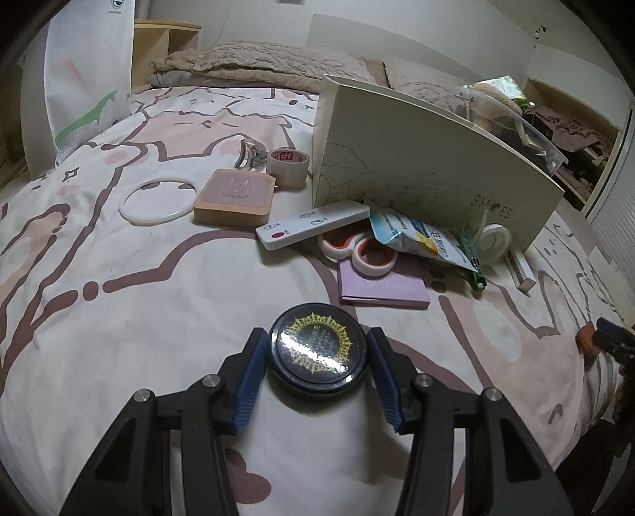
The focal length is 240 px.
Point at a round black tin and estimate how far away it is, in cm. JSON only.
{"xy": [316, 353], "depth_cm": 10.4}
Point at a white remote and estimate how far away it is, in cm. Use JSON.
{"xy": [312, 224], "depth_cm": 16.9}
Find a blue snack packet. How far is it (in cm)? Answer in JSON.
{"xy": [422, 237], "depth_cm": 16.4}
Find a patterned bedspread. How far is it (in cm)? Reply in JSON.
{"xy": [118, 298], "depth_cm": 11.2}
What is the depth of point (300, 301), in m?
0.14
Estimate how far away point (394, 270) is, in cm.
17.3
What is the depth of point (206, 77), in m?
0.57
